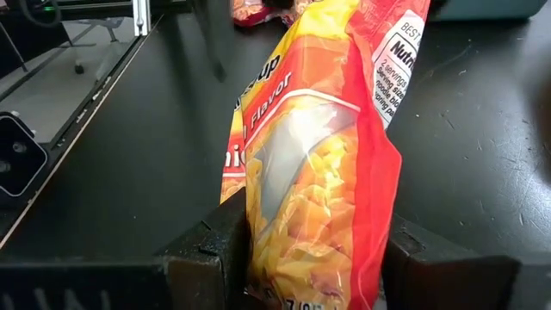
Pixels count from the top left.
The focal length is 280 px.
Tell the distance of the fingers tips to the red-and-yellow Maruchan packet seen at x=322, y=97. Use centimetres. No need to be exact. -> Approx. 5 centimetres
